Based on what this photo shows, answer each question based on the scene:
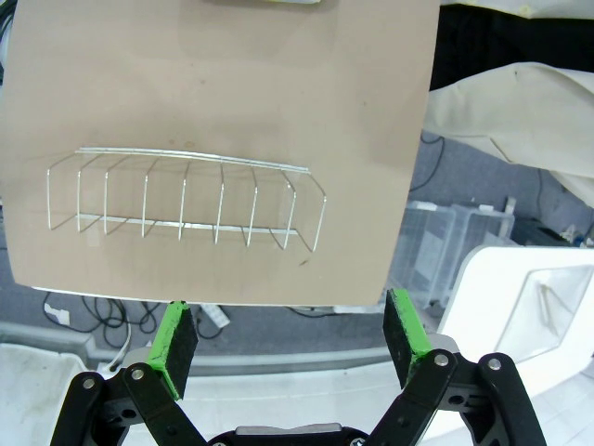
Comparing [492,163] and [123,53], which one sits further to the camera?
[492,163]

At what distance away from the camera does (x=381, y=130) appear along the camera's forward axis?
437 millimetres

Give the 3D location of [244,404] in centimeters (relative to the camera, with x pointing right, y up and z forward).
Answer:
(-24.1, -79.4, 138.7)

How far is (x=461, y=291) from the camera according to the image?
58.8 centimetres

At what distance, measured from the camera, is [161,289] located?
443 millimetres

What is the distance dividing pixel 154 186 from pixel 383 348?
1.73m

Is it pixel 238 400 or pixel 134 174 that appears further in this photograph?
pixel 238 400

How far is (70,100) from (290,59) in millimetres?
282

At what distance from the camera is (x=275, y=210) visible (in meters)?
0.44

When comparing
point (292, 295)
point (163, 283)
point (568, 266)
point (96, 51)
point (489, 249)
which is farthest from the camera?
point (568, 266)

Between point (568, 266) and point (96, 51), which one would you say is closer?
point (96, 51)

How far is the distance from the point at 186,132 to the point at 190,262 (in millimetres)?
172

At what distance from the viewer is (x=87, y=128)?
1.140 feet

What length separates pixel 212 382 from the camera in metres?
1.48

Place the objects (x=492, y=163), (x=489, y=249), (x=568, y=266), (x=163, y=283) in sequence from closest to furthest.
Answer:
(x=163, y=283)
(x=489, y=249)
(x=568, y=266)
(x=492, y=163)

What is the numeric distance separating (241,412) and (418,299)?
1019mm

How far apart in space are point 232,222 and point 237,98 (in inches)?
6.23

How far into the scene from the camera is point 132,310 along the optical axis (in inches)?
54.38

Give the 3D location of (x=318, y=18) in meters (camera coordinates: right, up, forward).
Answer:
(0.027, 0.265, 0.366)

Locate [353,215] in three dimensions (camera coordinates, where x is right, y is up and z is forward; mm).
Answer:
(78, 21, 471)

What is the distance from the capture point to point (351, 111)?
0.42 metres

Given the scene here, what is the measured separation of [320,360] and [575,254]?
1.35 meters

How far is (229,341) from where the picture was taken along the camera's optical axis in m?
1.56
